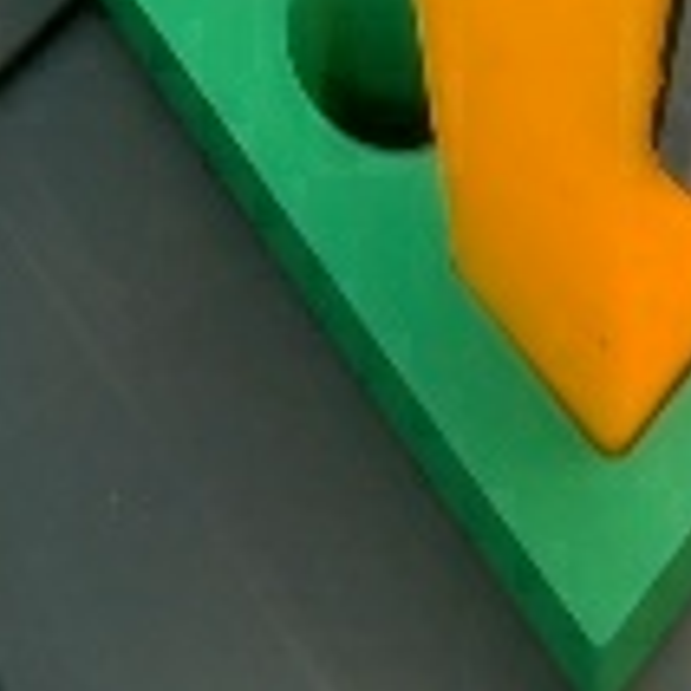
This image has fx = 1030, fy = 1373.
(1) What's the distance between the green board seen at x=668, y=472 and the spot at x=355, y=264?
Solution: 7.6 cm
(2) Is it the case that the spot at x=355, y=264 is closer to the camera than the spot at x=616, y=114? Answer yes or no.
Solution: No
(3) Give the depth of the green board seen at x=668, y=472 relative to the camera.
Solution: 19.9 cm
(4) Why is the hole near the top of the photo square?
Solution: It isn't square; its visible edge is rounded.
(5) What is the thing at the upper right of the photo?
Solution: A smooth orange angular piece
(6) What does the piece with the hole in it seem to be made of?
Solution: It looks like it's made of smooth plastic, though it could be painted or another material.
